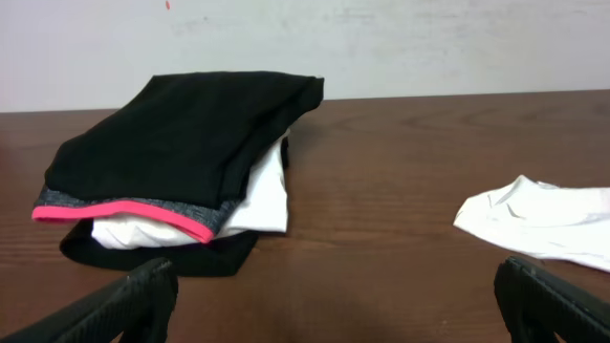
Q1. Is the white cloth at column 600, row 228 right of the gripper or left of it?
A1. right

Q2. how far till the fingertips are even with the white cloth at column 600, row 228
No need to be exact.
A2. 0.18 m

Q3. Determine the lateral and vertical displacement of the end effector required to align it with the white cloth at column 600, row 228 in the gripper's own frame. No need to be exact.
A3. 0.24 m right, then 0.13 m down

